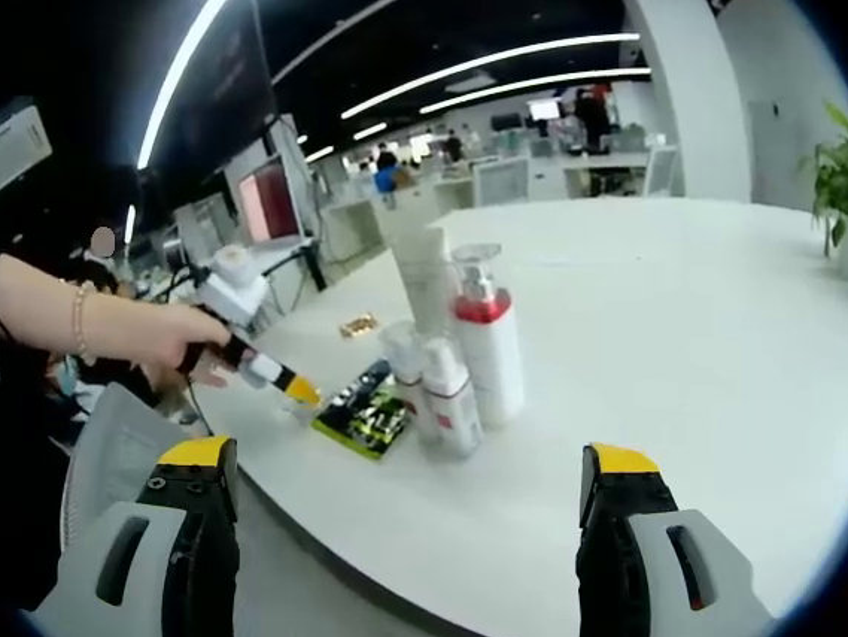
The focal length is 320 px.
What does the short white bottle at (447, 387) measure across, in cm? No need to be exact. ~4 cm.
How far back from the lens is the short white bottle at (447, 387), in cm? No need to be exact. ~22 cm.
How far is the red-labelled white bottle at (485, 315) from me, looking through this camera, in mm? ~221 mm.
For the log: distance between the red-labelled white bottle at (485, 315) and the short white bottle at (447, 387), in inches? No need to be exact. ~2 in.
